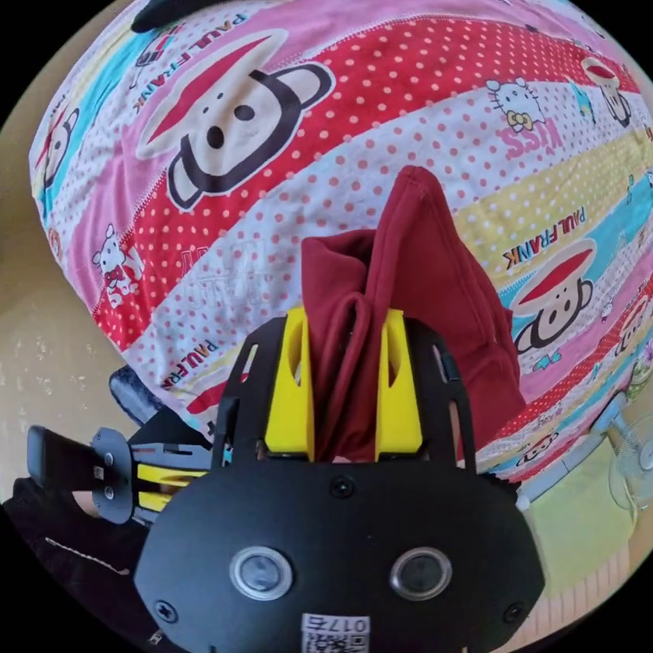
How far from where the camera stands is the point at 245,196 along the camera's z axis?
0.581ft

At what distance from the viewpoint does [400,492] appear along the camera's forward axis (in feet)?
0.141

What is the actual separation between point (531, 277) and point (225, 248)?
14.06 inches

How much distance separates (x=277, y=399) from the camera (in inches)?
2.92

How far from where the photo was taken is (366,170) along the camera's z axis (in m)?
0.158

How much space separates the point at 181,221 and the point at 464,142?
0.297m

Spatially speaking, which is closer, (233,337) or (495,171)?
(495,171)

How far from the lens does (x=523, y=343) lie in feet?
0.798

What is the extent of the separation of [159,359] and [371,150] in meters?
0.365

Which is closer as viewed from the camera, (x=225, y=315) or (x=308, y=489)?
(x=308, y=489)

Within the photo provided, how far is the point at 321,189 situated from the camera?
170 millimetres

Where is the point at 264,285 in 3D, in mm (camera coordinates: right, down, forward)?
(-65, -42, 220)

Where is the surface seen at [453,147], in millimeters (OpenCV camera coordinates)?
(115, -165, 137)

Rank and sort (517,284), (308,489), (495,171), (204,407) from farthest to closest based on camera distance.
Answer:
(204,407) → (517,284) → (495,171) → (308,489)

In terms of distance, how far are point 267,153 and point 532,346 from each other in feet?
1.424

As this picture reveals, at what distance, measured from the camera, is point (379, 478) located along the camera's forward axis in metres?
0.046

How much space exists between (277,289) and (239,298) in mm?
47

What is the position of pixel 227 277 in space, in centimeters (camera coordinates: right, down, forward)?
(-10.7, -5.2, 21.7)

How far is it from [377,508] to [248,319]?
0.230 meters

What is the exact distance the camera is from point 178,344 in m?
0.259

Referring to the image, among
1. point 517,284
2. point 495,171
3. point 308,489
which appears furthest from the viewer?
point 517,284

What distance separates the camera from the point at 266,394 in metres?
0.076

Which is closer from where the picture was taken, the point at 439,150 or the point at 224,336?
the point at 439,150
